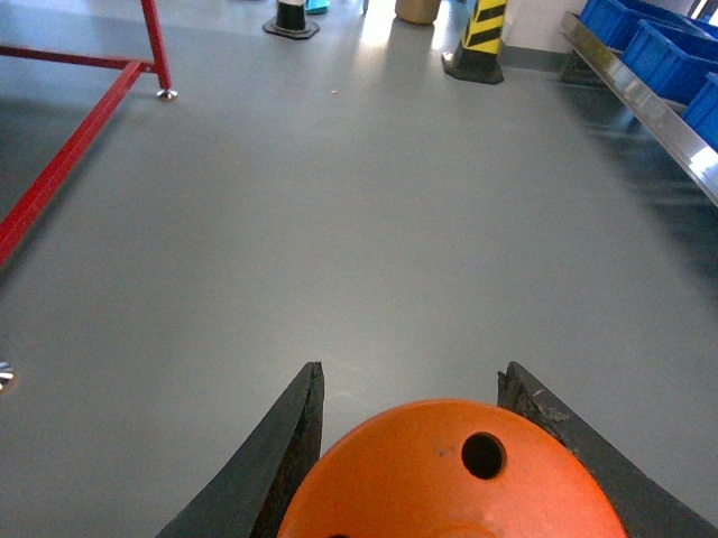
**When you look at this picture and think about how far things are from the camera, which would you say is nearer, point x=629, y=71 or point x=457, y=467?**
Point x=457, y=467 is the nearer one.

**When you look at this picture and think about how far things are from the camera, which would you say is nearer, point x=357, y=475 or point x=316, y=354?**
Point x=357, y=475 is the nearer one.

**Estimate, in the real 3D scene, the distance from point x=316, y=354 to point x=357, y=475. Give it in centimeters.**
Around 117.4 cm.

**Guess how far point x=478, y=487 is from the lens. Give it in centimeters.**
Point x=478, y=487 sits about 6.2 cm away.

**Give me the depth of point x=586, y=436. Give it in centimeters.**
Point x=586, y=436 sits about 6.7 cm away.

